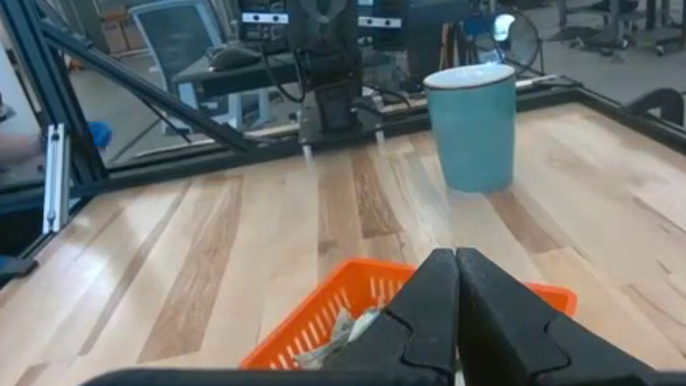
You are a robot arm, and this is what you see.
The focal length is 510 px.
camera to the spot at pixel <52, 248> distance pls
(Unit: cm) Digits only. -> 61.9
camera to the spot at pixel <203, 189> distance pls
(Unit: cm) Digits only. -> 70.4
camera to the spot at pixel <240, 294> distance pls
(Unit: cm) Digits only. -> 44.6
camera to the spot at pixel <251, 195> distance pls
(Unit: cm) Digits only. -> 64.6
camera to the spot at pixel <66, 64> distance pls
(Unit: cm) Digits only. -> 73.1
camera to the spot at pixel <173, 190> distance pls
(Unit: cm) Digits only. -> 72.2
